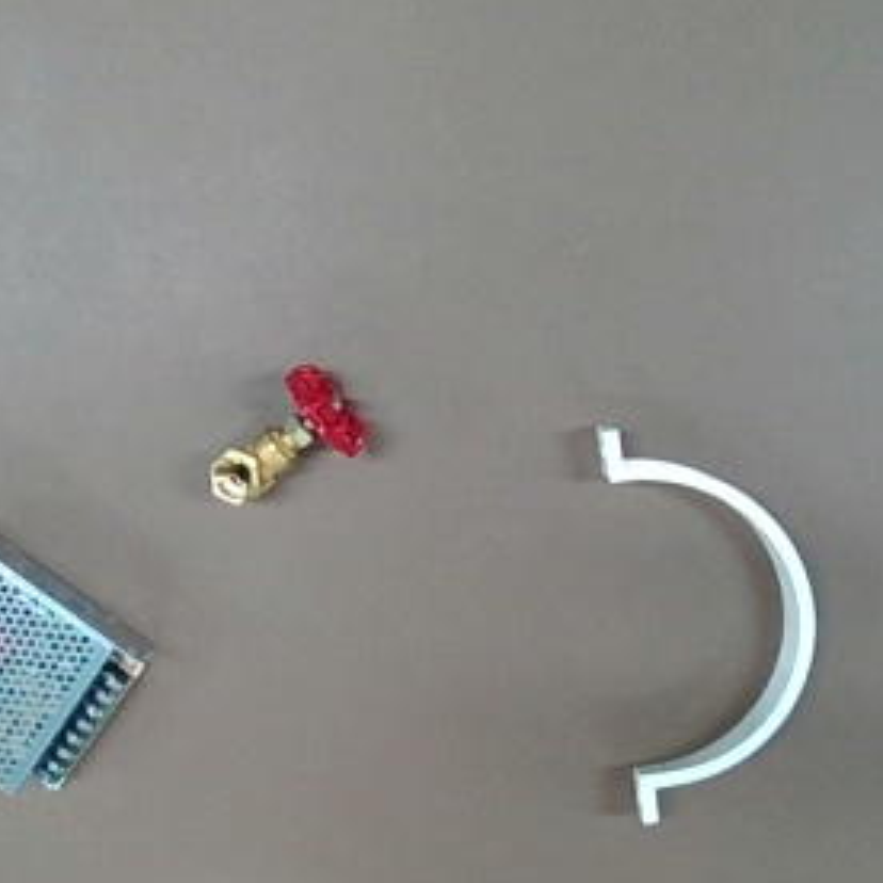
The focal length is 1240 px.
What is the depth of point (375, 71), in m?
0.606
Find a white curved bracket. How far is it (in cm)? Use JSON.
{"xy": [775, 702], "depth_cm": 60.6}
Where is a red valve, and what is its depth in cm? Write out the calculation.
Location: (327, 414)
Edge pixels: (294, 368), (358, 452)
Apparent size = √((358 − 294)² + (452 − 368)²) = 106 px
Actual size ≈ 5.1 cm
Depth = focal length × actual size / apparent size = 1240 × 5.1 / 106 = 59.7 cm
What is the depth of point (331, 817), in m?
0.658
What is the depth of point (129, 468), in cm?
64.4
